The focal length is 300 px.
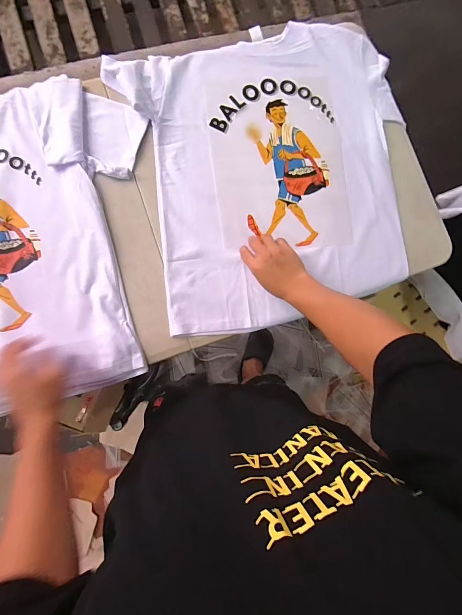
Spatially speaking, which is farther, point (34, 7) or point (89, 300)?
point (34, 7)

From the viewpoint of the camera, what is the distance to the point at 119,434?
1.253 m

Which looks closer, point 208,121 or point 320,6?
point 208,121

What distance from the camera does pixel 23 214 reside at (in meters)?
0.574

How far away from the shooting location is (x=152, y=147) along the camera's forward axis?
0.609m

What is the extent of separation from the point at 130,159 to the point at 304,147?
36.8 cm

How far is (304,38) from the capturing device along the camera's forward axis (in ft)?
2.161

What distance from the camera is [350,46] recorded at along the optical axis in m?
0.669

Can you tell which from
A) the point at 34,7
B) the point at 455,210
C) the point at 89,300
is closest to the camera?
the point at 89,300

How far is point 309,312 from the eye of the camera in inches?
18.09

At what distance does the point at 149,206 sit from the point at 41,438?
0.443 m

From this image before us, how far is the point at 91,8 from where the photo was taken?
145.9cm

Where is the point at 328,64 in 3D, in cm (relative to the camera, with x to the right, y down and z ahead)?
(21.5, -53.6, 65.5)

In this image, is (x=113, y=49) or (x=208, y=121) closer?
(x=208, y=121)

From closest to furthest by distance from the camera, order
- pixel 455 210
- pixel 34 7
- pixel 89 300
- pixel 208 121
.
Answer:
pixel 89 300, pixel 208 121, pixel 455 210, pixel 34 7

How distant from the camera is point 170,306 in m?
0.578

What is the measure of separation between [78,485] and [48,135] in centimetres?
122.7

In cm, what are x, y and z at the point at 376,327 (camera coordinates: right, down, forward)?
(17.9, 2.5, 36.7)

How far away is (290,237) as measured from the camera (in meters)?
0.617

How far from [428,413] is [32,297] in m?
0.635

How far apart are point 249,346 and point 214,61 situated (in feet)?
3.168

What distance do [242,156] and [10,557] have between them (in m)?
0.725

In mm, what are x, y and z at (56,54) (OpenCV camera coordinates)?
(-833, -1207, 1417)
